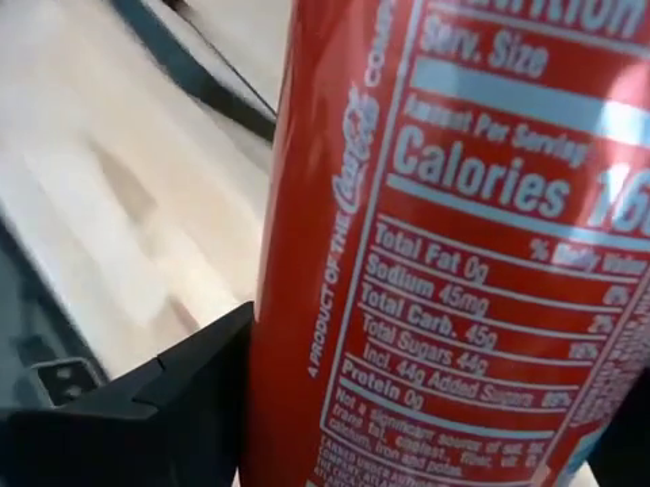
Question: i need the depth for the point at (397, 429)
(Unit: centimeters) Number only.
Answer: 6.0

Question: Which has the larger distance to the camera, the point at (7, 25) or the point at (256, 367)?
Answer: point at (7, 25)

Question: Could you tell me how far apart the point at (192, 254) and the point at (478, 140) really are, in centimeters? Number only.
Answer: 34.3

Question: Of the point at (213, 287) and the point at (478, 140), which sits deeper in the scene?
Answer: point at (213, 287)

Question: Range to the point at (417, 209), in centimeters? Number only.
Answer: 5.2

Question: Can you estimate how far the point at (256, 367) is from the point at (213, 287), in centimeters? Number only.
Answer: 28.8

